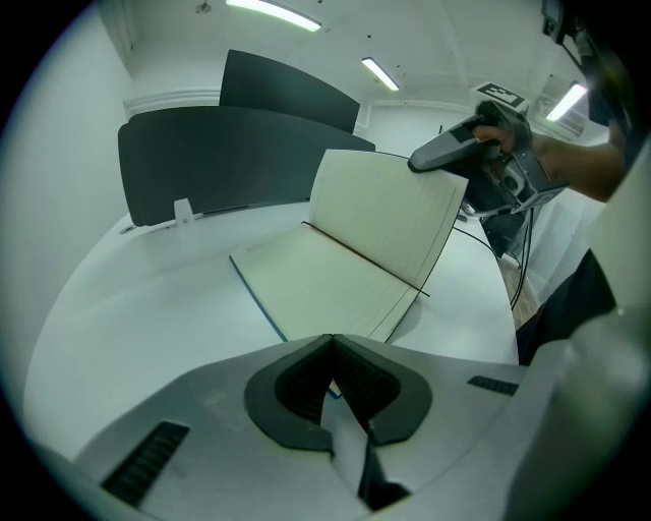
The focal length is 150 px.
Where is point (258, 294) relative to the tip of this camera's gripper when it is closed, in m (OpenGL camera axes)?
(-0.081, 0.017, -0.039)

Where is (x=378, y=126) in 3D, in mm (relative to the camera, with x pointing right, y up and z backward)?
(1330, 3579, -3272)

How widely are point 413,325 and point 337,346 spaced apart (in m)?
0.094

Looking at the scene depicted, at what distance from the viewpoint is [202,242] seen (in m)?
0.224

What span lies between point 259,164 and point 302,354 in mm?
426

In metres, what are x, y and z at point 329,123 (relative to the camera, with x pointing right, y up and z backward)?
(-0.001, 0.556, -0.508)

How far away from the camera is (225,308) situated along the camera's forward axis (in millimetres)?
130

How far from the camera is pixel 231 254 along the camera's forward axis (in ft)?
0.653

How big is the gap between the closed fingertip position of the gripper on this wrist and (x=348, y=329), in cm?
2.2

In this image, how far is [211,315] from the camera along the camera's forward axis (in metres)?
0.119

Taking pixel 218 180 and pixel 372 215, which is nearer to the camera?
pixel 372 215

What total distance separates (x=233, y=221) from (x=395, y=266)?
33.8cm

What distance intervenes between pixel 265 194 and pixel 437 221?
41.0 cm

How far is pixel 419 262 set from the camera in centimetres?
17.0

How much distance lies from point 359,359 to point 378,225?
0.168m

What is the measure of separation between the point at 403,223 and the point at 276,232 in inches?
8.69

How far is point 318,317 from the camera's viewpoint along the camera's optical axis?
0.446 feet

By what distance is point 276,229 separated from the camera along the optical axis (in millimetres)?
296

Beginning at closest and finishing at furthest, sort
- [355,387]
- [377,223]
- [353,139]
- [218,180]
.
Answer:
[355,387] < [377,223] < [218,180] < [353,139]

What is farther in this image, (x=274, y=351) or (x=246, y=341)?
(x=246, y=341)

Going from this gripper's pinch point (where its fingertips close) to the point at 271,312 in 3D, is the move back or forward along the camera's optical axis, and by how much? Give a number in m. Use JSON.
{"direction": "forward", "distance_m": 0.023}

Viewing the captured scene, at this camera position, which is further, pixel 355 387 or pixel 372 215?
pixel 372 215

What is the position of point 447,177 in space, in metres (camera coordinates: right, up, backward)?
(0.133, 0.093, -0.137)

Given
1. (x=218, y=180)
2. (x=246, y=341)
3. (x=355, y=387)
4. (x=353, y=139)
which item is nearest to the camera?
(x=355, y=387)

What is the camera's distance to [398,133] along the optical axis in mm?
3065

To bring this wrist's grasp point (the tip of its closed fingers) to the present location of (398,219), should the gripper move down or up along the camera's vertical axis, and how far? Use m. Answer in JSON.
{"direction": "up", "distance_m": 0.104}

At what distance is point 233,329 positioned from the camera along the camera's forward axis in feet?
0.375
